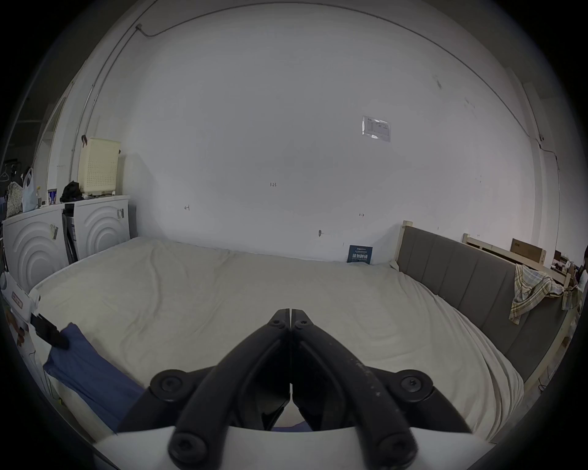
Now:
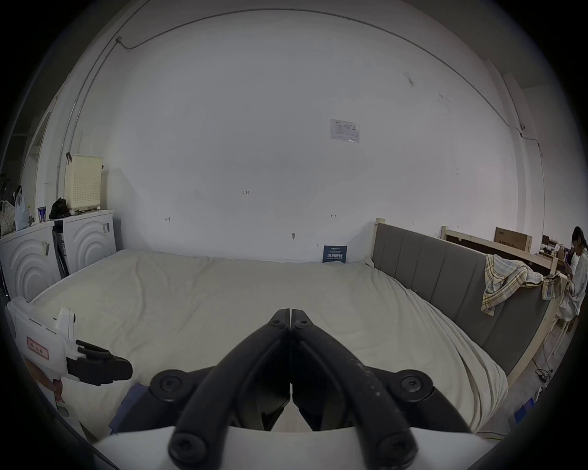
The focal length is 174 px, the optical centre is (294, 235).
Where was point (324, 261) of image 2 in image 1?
[349, 261]
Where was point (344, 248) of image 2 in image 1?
[370, 249]
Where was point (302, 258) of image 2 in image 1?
[327, 257]
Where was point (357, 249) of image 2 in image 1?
[382, 251]
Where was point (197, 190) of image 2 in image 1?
[221, 179]
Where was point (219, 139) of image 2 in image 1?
[247, 127]
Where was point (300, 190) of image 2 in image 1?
[330, 186]
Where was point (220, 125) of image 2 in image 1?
[248, 113]
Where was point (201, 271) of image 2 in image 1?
[223, 264]
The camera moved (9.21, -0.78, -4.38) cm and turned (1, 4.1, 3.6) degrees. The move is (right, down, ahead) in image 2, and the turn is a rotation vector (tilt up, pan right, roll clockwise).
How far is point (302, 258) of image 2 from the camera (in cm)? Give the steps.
In image 1: (327, 257)
Lens distortion: small
With the camera's turn undone = (327, 257) rotated by (-1, -4.1, -3.6) degrees = (316, 258)
Disparity in x = 316 - 302 = 14 px
Pixels from centre = 316 - 294 = 22 px
Depth = (focal length * move right - pixels from centre * move ahead) / disparity = (174 * 9.21 - 22 * (-4.38)) / 14 = (1602.54 - (-96.36)) / 14 = 1698.9 / 14 = 121.4 cm
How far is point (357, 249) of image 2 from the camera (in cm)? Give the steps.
In image 1: (382, 251)
Lens distortion: too large to triangulate
Depth: about 125.0 cm
